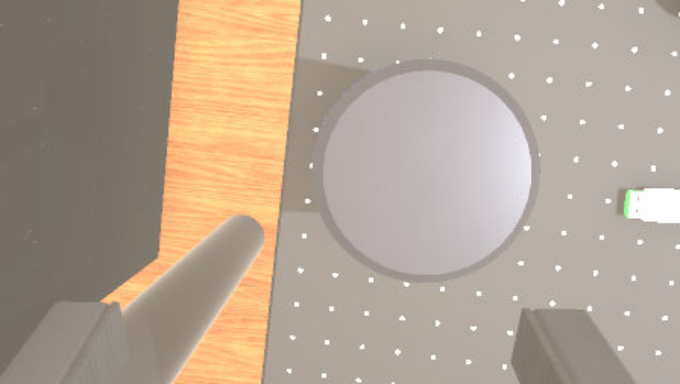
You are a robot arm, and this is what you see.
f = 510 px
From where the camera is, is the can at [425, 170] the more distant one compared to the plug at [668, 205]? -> No.
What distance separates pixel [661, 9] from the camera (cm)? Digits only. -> 25.7
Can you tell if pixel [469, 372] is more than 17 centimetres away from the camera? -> Yes.
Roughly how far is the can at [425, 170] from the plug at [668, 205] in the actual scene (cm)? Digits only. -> 17.3
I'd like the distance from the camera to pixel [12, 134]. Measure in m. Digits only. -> 0.503
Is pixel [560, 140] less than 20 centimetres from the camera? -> No.
